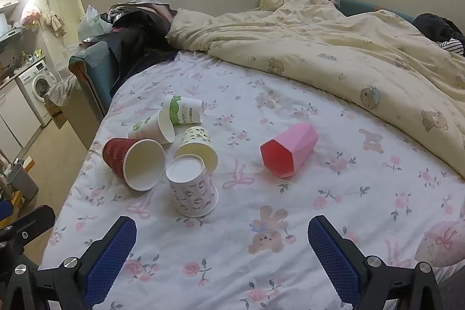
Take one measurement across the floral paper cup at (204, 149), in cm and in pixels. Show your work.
Physical size ≈ 6.3 cm
Edges: (181, 139), (217, 155)
Size in pixels = √((217 − 181)² + (155 − 139)²) = 39 px
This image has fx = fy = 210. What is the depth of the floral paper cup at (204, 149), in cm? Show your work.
Depth = focal length × physical size / size in pixels = 210 × 6.3 / 39 = 33.9 cm
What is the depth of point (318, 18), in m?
0.884
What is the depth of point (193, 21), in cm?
103.7
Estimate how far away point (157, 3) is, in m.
1.067
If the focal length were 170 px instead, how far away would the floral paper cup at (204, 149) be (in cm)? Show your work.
Depth = focal length × physical size / size in pixels = 170 × 6.3 / 39 = 27.5 cm
